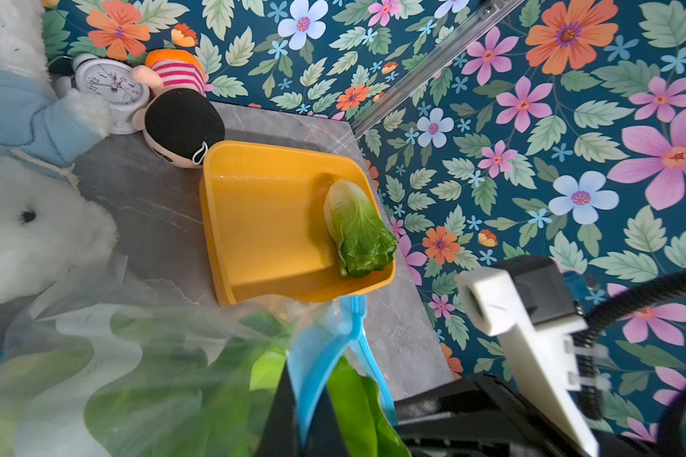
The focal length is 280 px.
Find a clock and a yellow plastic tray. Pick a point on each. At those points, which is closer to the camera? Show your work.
Clock: pixel (103, 76), depth ≈ 36.4 cm
Yellow plastic tray: pixel (262, 185), depth ≈ 50.7 cm
Comparison: 36.4 < 50.7
Closer: clock
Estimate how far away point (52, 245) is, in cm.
25.2
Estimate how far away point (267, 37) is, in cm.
46.5
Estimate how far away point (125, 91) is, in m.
0.371
